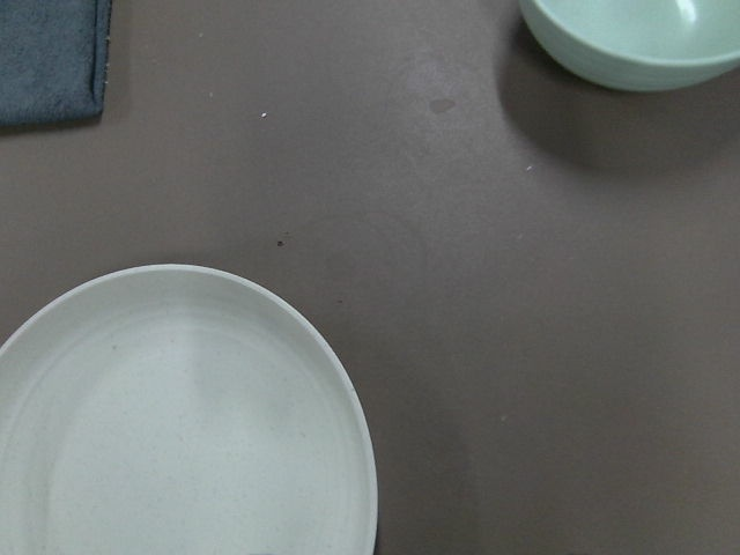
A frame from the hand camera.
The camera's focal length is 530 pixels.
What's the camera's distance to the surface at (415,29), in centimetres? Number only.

29.1

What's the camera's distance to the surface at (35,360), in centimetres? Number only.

24.3

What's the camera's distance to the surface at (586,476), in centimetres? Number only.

23.1

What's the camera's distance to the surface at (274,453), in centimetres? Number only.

24.3

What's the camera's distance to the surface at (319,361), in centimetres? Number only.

23.5

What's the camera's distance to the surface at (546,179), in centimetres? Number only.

26.3

